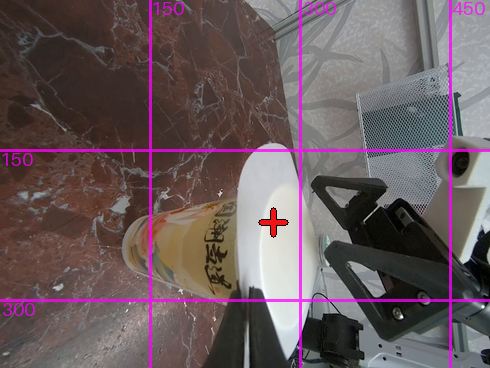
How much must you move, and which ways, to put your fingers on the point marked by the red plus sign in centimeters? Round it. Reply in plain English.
2 cm to the right, 1 cm up and 4 cm forward to reach the point marked by the red plus sign.

